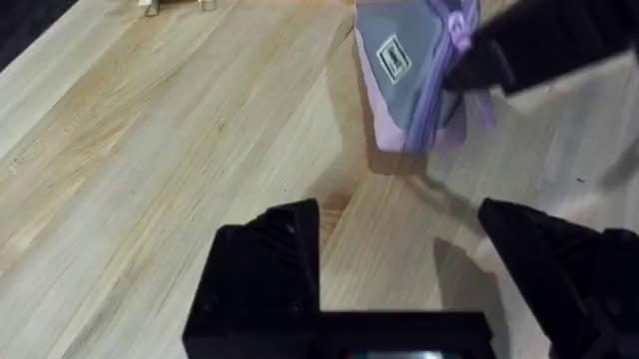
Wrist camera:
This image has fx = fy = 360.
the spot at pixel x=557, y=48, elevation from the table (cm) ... 18
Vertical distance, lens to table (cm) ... 30
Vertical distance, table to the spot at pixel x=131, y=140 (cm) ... 0
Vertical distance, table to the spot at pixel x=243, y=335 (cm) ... 22
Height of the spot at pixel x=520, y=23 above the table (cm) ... 18
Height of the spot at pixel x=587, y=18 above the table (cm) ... 20
